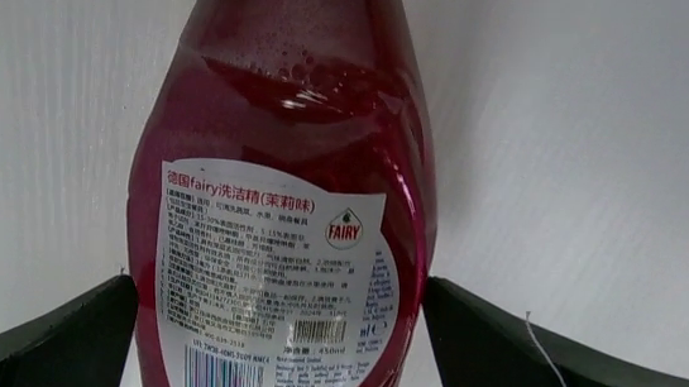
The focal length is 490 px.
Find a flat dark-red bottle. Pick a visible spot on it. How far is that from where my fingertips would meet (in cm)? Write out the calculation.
Where the fingertips would meet: at (282, 288), depth ≈ 14.9 cm
Flat dark-red bottle: at (281, 259), depth ≈ 12.6 cm
Ahead = object depth − fingertip depth = 12.6 − 14.9 = -2.3 cm
Right of the fingertips ≈ 0.0 cm
Down from the fingertips ≈ -1.0 cm
Distance = √(ahead² + right² + down²) = √((-2.3)² + 0.0² + (-1.0)²) = 2.5 cm
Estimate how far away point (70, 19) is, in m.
0.151
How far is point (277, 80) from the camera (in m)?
0.108
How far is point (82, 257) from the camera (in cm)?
19.1
